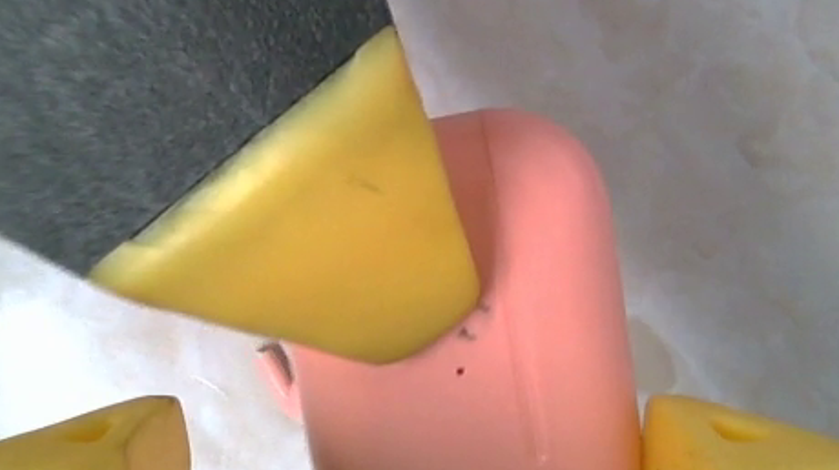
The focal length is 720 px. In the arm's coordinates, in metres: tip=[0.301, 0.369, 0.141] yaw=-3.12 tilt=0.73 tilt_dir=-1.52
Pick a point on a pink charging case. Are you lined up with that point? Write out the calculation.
Pink charging case: pixel (491, 445)
Going straight down, the gripper lands at: (413, 433)
Gap right in the picture ≈ 0.009 m
Gap up in the picture ≈ 0.000 m
Picture right, in the arm's axes = (cos(yaw), sin(yaw)) = (cos(-3.12), sin(-3.12)) = (-1.000, -0.022)
Picture up, in the arm's axes = (-sin(yaw), cos(yaw)) = (0.022, -1.000)
Move = gap right × picture right + gap up × picture up = 0.009 × (-1.000, -0.022) + 0.000 × (0.022, -1.000) = (-0.009, 0.000) m
Target = tip + move = (0.301, 0.369) + (-0.009, 0.000) = (0.292, 0.369) m
Distance to move = √((-0.009)² + 0.000²) = 0.009 m
Lined up (within 0.02 m)? 0.009 < 0.02, so yes
